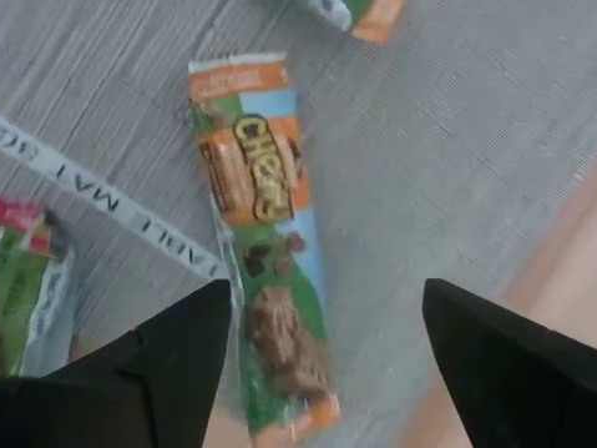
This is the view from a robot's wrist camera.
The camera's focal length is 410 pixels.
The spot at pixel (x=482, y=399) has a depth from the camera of 8 cm.
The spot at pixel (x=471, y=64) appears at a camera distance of 15 cm.
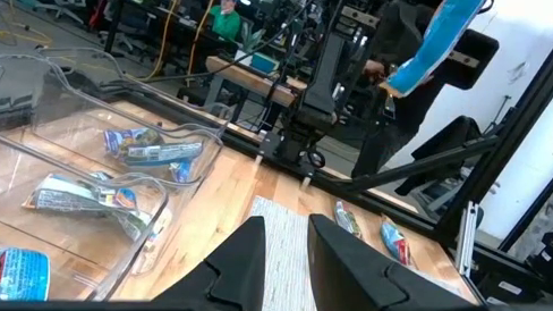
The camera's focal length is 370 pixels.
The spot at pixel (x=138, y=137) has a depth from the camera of 53 cm.
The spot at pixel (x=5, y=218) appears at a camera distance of 31 cm.
